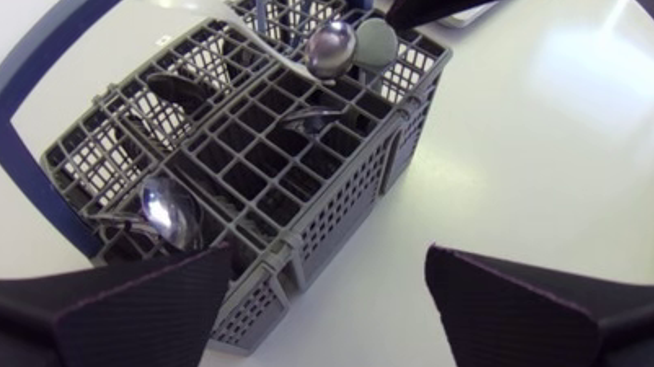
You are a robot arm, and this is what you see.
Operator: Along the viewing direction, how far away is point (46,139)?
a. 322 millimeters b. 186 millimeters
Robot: a.
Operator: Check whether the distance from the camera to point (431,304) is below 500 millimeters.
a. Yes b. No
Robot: a.
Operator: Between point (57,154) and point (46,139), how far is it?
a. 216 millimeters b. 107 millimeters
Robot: a.
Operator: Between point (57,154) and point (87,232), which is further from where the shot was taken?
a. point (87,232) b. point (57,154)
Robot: b.
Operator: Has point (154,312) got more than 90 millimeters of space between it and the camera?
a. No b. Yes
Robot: a.
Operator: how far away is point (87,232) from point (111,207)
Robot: 19 millimeters.
